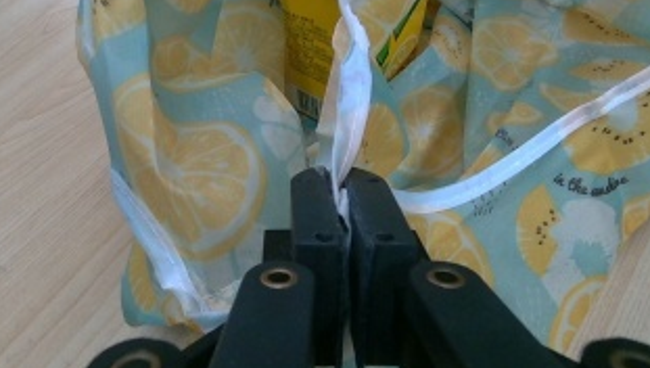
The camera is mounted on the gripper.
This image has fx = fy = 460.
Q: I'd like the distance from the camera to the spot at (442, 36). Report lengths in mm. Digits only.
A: 237
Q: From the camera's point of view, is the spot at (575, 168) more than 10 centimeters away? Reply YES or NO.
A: YES.
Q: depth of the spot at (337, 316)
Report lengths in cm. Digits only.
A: 8.3
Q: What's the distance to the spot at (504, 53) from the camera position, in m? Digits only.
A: 0.234
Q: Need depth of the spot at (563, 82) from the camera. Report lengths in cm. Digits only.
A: 22.2
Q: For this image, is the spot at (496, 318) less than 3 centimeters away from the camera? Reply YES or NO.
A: NO.
